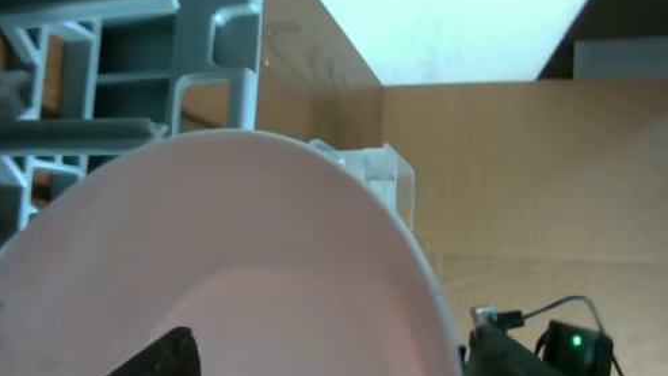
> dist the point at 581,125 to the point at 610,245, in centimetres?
26.5 centimetres
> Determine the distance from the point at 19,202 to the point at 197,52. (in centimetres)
10.1 centimetres
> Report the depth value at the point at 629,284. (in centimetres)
94.5 centimetres
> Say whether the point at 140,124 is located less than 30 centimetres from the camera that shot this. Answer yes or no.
Yes
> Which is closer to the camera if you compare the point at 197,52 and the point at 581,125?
The point at 197,52
